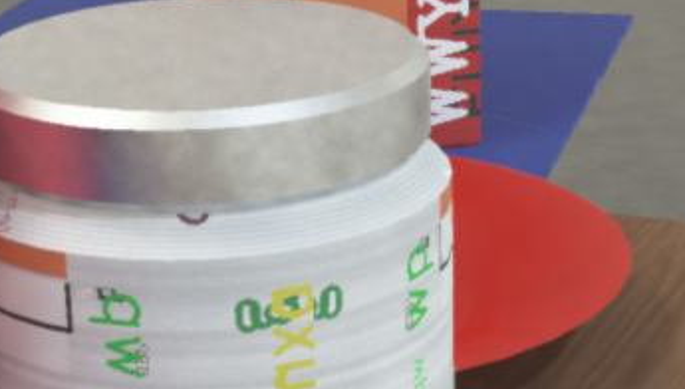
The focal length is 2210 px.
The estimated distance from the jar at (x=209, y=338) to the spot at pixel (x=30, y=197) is 0.034 m.
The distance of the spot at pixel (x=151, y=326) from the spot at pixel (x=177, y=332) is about 0.004 m.
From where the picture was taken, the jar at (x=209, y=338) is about 0.309 m away.
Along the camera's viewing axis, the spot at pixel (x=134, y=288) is 0.308 m out.
